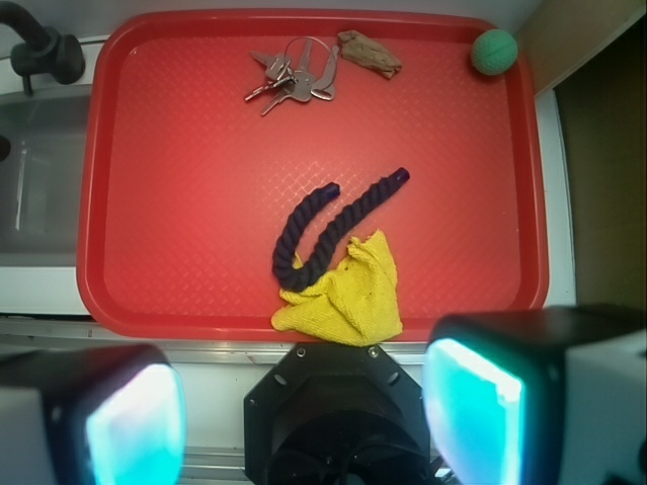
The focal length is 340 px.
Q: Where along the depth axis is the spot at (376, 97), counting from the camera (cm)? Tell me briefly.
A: Maybe 31.0 cm.
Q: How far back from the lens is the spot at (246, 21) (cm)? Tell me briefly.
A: Maybe 29.9 cm.
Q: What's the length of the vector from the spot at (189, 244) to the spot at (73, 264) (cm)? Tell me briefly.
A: 11.0 cm
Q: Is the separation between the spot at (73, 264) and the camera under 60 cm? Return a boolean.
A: True
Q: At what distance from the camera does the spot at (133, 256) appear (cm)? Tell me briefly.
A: It's roughly 28.3 cm from the lens.
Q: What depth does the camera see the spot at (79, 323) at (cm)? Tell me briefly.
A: Somewhere near 27.6 cm.
